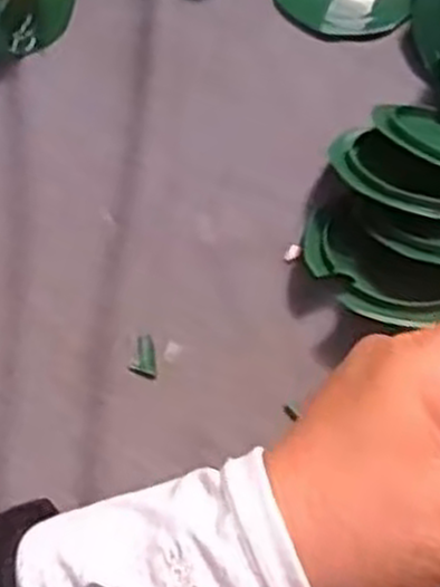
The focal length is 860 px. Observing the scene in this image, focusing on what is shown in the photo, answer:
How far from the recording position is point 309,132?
407 millimetres

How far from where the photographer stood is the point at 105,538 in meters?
0.267

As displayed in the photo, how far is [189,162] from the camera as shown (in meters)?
0.392

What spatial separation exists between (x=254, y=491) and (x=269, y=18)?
0.254m

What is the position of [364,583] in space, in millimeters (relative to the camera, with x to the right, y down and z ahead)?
(40, 81, 254)

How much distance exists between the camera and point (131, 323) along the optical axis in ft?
1.181

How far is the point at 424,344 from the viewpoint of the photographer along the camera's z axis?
0.266 meters

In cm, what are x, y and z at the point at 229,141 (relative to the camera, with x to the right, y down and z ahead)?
(0.4, -7.1, 40.0)

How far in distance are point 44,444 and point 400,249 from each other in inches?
6.38

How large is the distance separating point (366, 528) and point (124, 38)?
26.2 cm

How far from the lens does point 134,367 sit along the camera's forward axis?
355 millimetres

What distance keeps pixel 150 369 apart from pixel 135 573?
0.110 m

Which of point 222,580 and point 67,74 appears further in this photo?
point 67,74

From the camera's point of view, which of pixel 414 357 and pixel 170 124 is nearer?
pixel 414 357

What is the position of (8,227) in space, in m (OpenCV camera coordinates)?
(-0.093, -0.029, 0.375)

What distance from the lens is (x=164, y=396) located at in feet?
1.166

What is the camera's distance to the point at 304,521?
0.256m

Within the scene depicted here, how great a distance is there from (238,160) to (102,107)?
0.225 feet

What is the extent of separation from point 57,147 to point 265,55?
11.3 cm

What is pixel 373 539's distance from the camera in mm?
252

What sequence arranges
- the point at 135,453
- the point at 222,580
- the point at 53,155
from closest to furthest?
the point at 222,580 → the point at 135,453 → the point at 53,155

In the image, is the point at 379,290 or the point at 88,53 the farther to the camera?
the point at 88,53

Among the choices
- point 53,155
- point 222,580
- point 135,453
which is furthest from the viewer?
point 53,155
